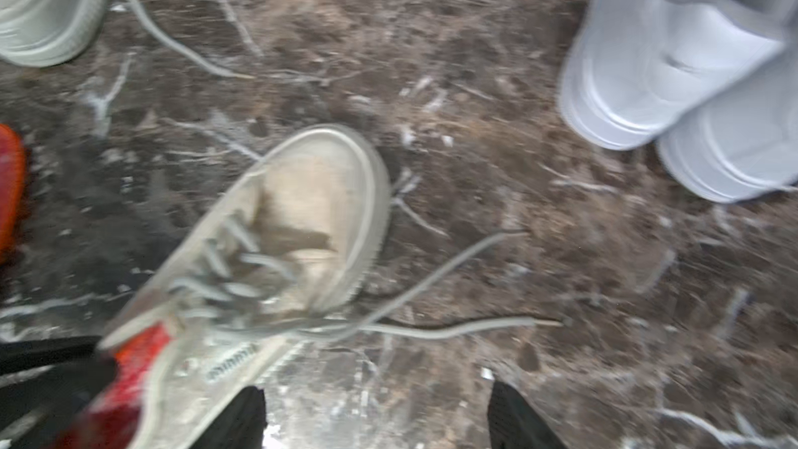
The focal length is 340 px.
The worn beige shoe at x=313, y=201 closer than 29 cm to the fingertips? True or false?
true
